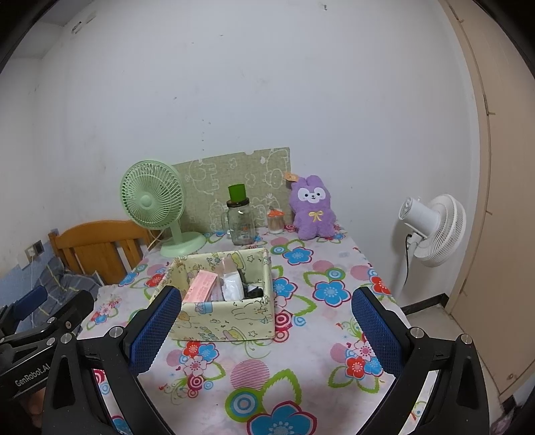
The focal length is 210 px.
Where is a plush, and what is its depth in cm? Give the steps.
Location: (314, 219)
Edge pixels: (293, 211), (330, 204)
Apparent size = sqrt((330 - 293)**2 + (211 - 204)**2) = 38 px
Real size ~ 12.0 cm
Distance from the camera = focal length * real size / apparent size = 210 * 12.0 / 38 = 66.3 cm
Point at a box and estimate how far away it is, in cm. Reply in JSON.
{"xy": [246, 319], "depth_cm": 28.4}
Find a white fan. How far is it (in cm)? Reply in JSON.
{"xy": [437, 224], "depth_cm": 54.9}
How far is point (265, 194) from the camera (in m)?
0.735
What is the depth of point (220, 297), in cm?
32.8
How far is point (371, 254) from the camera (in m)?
0.823
